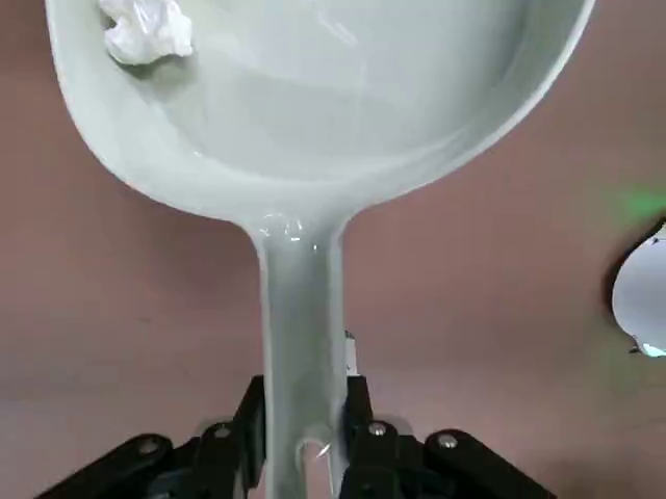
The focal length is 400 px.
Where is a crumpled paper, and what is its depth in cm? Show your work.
Pixel: (148, 29)
Edges: (105, 33), (191, 33)
Size in pixels = 191 - 105 = 86 px
Actual size ≈ 3.8 cm
Distance from the camera = focal length * actual size / size in pixels = 400 * 3.8 / 86 = 17.7 cm
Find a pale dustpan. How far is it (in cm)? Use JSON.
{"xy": [312, 157], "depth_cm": 19.2}
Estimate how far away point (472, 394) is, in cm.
51.4
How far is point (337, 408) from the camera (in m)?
0.132
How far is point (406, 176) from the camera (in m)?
0.157
